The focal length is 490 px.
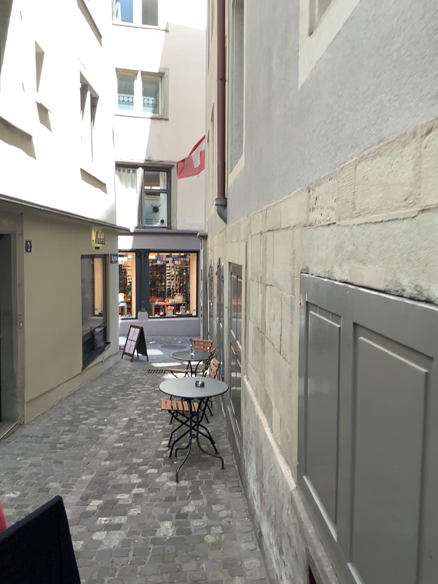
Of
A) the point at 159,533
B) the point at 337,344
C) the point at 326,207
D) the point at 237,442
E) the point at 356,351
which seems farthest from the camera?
the point at 237,442

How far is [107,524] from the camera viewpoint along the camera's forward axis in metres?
3.22

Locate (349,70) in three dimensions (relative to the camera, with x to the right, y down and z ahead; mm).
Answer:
(360, -612, 1355)

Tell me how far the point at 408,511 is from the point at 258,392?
6.67 ft

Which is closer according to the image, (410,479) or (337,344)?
(410,479)

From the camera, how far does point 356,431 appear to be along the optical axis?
127cm

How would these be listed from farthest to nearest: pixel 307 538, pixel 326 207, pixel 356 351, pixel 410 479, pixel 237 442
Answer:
pixel 237 442 → pixel 307 538 → pixel 326 207 → pixel 356 351 → pixel 410 479

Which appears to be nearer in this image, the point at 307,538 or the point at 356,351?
the point at 356,351

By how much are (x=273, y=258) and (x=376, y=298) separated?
4.47ft

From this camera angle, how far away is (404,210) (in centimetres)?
98

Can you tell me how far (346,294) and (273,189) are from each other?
1.27m

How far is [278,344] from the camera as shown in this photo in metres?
2.34

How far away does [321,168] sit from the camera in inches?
63.6

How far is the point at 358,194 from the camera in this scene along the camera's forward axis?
1.26 m

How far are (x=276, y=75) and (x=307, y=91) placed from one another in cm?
71

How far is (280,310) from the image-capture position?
2299 mm

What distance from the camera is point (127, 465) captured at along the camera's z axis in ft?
14.1

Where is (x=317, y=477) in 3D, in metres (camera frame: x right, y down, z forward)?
(0.33, 0.63, 1.65)

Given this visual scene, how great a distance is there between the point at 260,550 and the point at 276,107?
7.82 ft

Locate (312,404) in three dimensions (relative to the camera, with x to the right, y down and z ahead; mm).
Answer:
(330, 404, 1729)

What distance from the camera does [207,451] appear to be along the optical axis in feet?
14.9

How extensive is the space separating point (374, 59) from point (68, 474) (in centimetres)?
399
